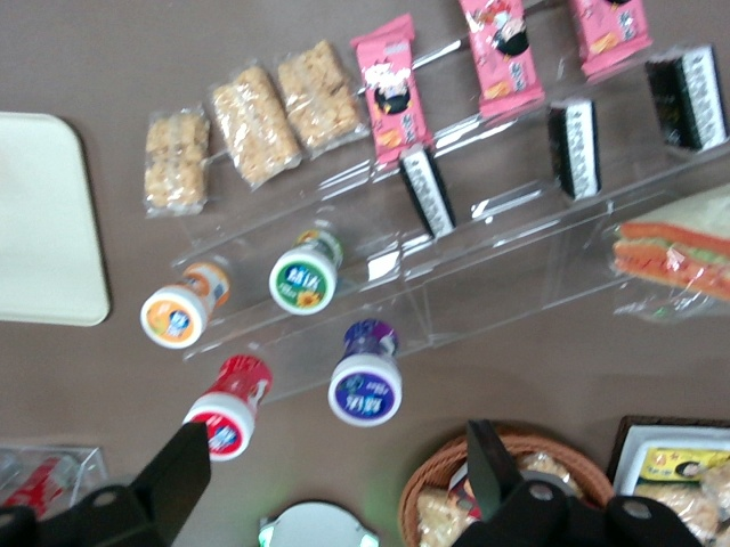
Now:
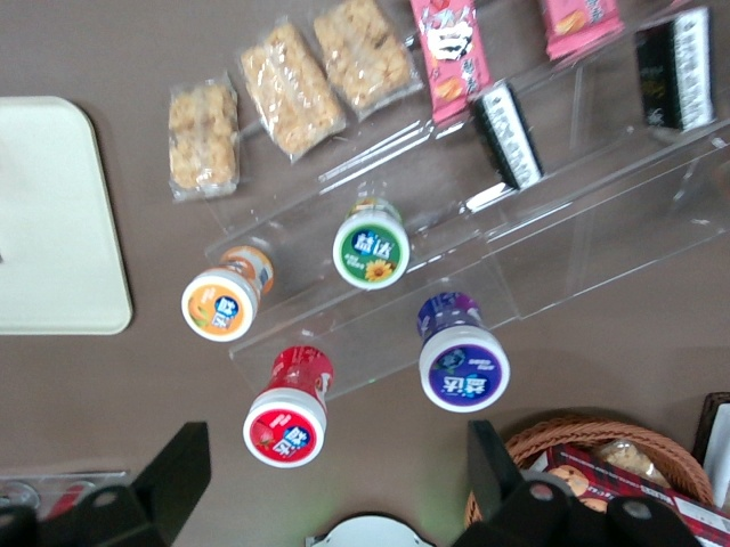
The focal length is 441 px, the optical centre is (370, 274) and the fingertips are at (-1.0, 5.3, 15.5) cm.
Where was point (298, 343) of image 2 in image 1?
[243, 352]
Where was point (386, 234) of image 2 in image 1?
[315, 270]
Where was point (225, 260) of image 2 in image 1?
[185, 276]
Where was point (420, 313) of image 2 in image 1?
[345, 335]
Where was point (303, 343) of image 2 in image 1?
[248, 352]
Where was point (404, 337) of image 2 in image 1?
[336, 353]
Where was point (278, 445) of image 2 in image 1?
[211, 440]
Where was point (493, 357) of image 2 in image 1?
[387, 383]
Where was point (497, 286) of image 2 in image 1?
[418, 315]
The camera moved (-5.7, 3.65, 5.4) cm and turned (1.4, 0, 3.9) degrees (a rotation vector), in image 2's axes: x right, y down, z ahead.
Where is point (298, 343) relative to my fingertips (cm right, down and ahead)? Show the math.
Match in image 1: (243, 352)
Lens distortion: small
With the camera's turn undone = (243, 352) rotated by (-1.4, 0, -3.9) degrees = (248, 372)
Parallax in x = 248 − 298 = -50 px
Pixels from centre = 248 − 370 = -122 px
Depth = (focal length × move right − pixels from centre × move ahead) / parallax = (441 × (-5.7) − (-122) × 5.4) / (-50) = (-2513.7 − (-658.8)) / (-50) = -1854.9 / (-50) = 37.1 cm
Right of the camera = (x − centre x) × depth / focal length = (298 − 370) × 37.1 / 441 = -6.1 cm
Down from the camera = (y − centre y) × depth / focal length = (343 − 274) × 37.1 / 441 = 5.8 cm
Offset = (right, down, depth) − fingertips = (-6.1, 5.8, 37.1) − (-1.0, 5.3, 15.5) = (-5.1, 0.5, 21.6) cm
Would closing now pinch that exact spot? no
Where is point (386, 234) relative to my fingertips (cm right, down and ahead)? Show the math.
Match in image 1: (315, 270)
Lens distortion: small
With the camera's turn undone = (315, 270) rotated by (-1.4, 0, -3.9) degrees = (315, 285)
Parallax in x = 315 − 386 = -71 px
Pixels from centre = 315 − 370 = -55 px
Depth = (focal length × move right − pixels from centre × move ahead) / parallax = (441 × (-5.7) − (-55) × 5.4) / (-71) = (-2513.7 − (-297)) / (-71) = -2216.7 / (-71) = 31.2 cm
Right of the camera = (x − centre x) × depth / focal length = (386 − 370) × 31.2 / 441 = 1.1 cm
Down from the camera = (y − centre y) × depth / focal length = (234 − 274) × 31.2 / 441 = -2.8 cm
Offset = (right, down, depth) − fingertips = (1.1, -2.8, 31.2) − (-1.0, 5.3, 15.5) = (2.1, -8.1, 15.7) cm
Would closing now pinch that exact spot? no
